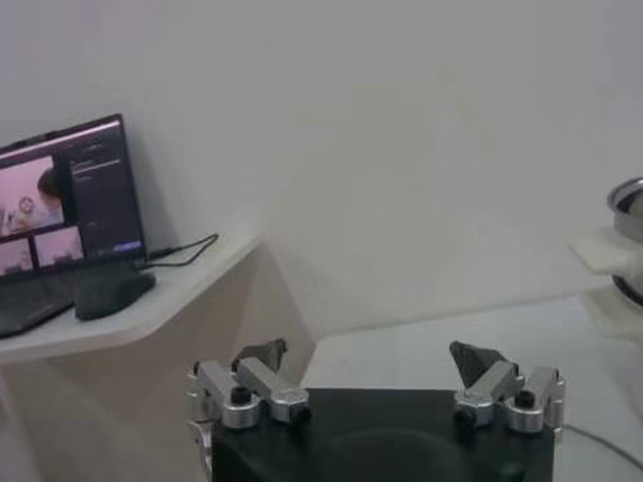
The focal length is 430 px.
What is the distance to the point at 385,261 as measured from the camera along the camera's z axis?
2.367 ft

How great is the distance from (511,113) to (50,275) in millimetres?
827

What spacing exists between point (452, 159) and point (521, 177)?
0.11 m

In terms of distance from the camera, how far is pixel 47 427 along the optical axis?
99.7cm

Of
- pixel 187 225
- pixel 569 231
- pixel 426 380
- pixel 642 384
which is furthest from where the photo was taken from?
pixel 187 225

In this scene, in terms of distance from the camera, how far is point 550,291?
0.66 metres

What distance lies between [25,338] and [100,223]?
0.982 ft

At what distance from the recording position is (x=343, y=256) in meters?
0.74

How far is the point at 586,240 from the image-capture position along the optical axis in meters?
0.36

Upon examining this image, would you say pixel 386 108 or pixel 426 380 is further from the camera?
pixel 386 108

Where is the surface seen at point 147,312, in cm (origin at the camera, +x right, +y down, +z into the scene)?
(-18.9, 7.8, 48.5)

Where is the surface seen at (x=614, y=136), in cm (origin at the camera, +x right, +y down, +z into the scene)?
(42.6, -15.1, 59.1)

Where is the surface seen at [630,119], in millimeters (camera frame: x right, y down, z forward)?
(443, -174, 581)

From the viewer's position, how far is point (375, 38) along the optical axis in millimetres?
642

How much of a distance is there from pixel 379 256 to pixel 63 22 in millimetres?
664

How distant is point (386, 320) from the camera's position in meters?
0.74

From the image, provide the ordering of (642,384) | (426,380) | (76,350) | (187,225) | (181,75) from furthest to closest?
(187,225)
(181,75)
(426,380)
(76,350)
(642,384)

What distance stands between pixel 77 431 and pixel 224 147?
724 millimetres

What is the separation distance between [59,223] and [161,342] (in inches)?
11.21

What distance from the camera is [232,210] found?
2.521ft

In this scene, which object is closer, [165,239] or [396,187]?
[396,187]

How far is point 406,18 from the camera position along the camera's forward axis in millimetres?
625

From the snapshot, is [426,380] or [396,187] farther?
[396,187]
